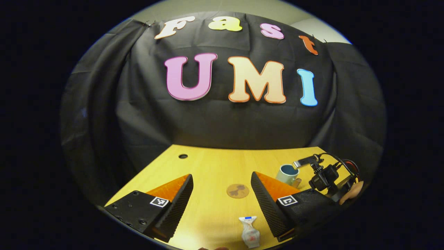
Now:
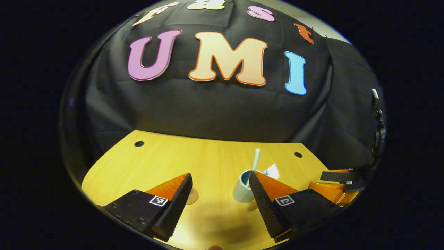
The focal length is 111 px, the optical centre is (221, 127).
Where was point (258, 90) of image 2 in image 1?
[280, 106]
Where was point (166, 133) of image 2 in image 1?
[206, 146]
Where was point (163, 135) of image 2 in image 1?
[203, 148]
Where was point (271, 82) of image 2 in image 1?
[289, 98]
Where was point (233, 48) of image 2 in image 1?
[260, 72]
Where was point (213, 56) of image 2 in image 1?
[245, 80]
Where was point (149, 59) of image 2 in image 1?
[190, 81]
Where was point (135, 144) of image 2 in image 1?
[179, 157]
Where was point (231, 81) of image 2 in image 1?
[260, 101]
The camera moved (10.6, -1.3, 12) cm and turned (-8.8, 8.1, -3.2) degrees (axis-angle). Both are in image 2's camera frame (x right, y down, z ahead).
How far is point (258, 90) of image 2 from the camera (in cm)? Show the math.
Same point in image 1: (280, 106)
Lens distortion: too large to triangulate
Estimated depth ≈ 47.2 cm
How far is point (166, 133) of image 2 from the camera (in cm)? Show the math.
Same point in image 1: (206, 146)
Lens distortion: too large to triangulate
Estimated depth ≈ 56.3 cm
